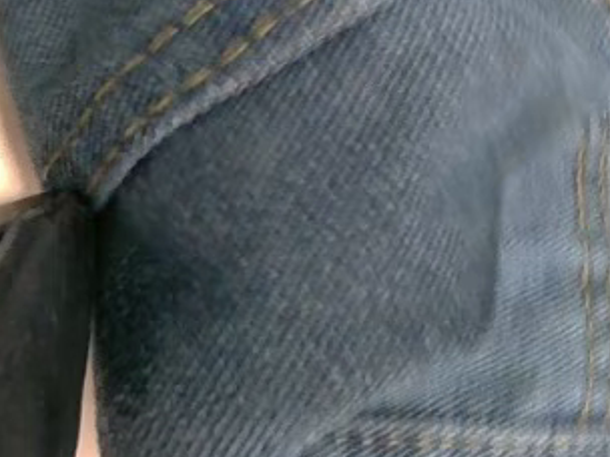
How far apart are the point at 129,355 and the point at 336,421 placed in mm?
25

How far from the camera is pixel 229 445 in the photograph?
0.285 ft

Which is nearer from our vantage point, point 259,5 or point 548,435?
point 259,5

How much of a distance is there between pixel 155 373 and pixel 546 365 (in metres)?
0.062

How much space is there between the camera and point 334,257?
0.292 ft

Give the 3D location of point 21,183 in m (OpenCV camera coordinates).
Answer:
(-0.036, -0.006, 0.096)

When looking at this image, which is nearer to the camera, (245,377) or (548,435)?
(245,377)

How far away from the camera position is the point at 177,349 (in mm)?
88

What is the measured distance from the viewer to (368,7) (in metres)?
0.087

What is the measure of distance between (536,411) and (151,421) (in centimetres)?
5.9

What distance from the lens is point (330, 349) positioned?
0.288 feet

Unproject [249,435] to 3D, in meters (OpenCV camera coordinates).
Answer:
(-0.006, 0.023, 0.087)

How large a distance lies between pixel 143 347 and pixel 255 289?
1.5cm

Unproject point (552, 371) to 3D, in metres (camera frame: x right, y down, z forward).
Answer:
(0.037, 0.021, 0.119)

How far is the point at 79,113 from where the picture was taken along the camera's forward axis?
9.1 cm

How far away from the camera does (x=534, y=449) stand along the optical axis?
0.116m

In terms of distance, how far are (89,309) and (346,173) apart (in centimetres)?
3.5

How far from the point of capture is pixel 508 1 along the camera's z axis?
0.100 meters

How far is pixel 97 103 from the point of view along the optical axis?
0.296 ft

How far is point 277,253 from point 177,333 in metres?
0.014
